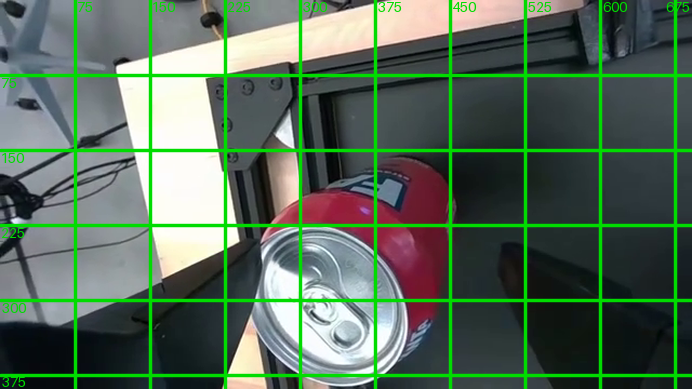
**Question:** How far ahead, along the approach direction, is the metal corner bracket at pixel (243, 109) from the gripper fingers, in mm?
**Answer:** 122 mm

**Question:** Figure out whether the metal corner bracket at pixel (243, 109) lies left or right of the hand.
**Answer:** Left

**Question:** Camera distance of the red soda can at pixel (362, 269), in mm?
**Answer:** 98 mm

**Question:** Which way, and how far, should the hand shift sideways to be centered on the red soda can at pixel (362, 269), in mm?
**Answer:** 6 mm left

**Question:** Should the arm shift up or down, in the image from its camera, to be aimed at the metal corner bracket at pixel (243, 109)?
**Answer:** Up

